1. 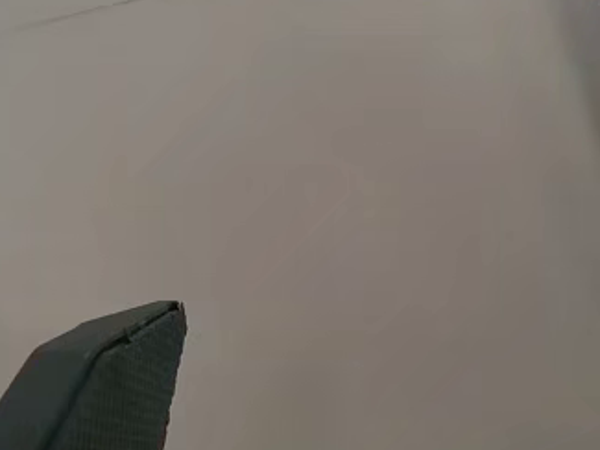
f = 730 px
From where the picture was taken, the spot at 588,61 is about 0.275 metres away.
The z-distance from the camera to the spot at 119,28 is 0.302 metres.
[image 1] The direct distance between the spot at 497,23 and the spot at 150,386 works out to 0.258 metres.
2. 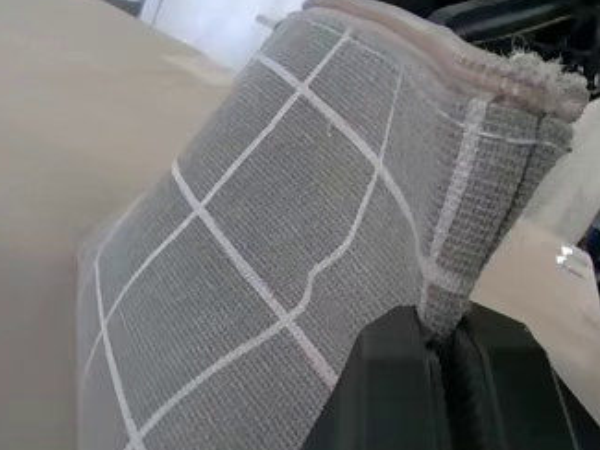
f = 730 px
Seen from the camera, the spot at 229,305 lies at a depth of 0.149 metres.
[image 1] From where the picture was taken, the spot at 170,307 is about 0.104 metres away.
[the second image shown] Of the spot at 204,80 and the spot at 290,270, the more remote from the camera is the spot at 204,80.
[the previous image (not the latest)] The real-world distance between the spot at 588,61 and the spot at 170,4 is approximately 0.171 metres.
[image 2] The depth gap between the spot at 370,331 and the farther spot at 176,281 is 0.094 metres.
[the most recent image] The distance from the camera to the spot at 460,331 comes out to 0.082 metres.
